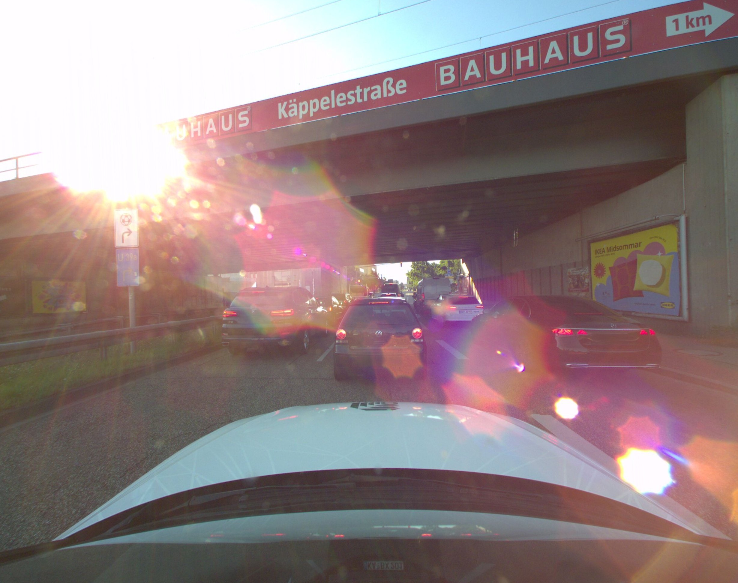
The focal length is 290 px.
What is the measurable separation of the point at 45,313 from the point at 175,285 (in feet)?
43.0

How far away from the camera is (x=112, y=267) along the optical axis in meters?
28.1

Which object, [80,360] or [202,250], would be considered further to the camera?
[202,250]

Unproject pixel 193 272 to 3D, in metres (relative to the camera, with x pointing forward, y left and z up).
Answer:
(39.70, 23.81, 2.53)

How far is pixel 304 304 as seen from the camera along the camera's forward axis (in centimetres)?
808

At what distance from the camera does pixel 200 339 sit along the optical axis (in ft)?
28.2

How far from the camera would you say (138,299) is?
30.0 metres

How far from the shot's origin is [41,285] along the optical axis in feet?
72.5

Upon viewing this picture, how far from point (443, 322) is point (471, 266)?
20.8 m

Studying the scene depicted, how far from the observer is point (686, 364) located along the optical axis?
5.29 meters

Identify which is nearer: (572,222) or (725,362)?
(725,362)

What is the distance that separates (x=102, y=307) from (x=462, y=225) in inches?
1239

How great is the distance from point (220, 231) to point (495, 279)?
1972cm

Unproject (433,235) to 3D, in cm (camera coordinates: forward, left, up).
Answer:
(1901, -423, 364)

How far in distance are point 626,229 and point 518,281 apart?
30.5 feet

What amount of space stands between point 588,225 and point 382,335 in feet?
37.5

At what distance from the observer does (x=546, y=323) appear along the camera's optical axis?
5121mm

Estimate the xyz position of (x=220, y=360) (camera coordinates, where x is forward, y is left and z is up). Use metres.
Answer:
(6.87, 3.49, -1.61)

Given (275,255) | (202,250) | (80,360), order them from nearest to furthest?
(80,360) < (202,250) < (275,255)

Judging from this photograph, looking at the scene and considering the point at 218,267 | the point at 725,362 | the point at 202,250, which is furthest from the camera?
the point at 218,267

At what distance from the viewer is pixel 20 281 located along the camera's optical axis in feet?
68.3

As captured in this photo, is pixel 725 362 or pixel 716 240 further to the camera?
pixel 716 240

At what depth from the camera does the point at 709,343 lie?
6.54 m
